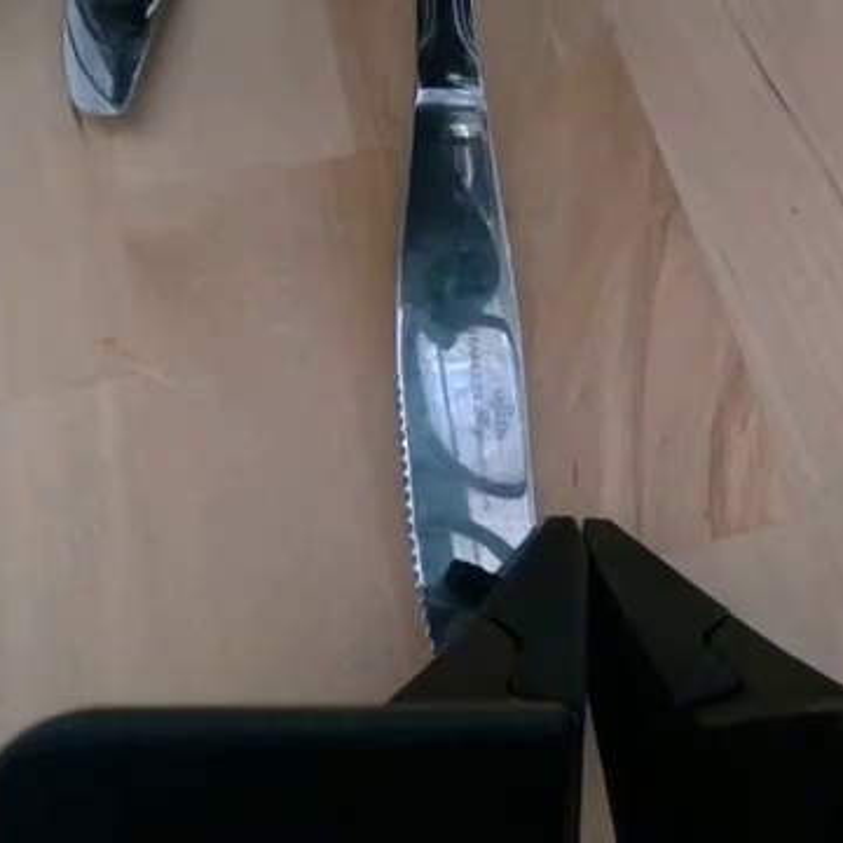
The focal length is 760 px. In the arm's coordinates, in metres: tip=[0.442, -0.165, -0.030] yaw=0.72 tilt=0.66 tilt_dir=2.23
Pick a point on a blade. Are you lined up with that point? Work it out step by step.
Blade: at (101, 33)
Going straight down, the gripper lands at: (569, 575)
Gap right in the picture ≈ -0.085 m
Gap up in the picture ≈ 0.094 m
Picture right, in the arm's axes = (cos(yaw), sin(yaw)) = (cos(0.72), sin(0.72)) = (0.752, 0.659)
Picture up, in the arm's axes = (-sin(yaw), cos(yaw)) = (-0.659, 0.752)
Move = gap right * picture right + gap up * picture up = -0.085 * (0.752, 0.659) + 0.094 * (-0.659, 0.752) = (-0.126, 0.015) m
New position = tip + move = (0.442, -0.165) + (-0.126, 0.015) = (0.316, -0.150) m
Length of the move = sqrt((-0.126)^2 + 0.015^2) = 0.127 m
Lined up (within 0.02 m)? 0.127 >= 0.02, so no
